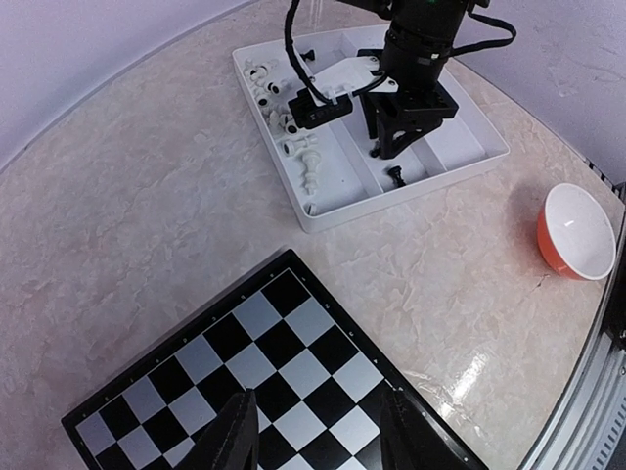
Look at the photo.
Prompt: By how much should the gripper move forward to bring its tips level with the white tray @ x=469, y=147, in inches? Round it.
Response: approximately 14in

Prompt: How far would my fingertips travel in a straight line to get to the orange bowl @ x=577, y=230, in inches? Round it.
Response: approximately 16in

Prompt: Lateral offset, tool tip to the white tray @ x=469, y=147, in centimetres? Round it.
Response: right: 20cm

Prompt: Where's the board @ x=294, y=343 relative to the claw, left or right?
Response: left

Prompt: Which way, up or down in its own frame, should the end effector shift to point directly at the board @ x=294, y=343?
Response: down

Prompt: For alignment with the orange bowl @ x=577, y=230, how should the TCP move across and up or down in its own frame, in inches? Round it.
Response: right: 13in / down: 2in

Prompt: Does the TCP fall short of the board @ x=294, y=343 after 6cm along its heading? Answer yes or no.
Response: yes

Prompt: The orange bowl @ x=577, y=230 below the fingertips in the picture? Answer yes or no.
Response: no

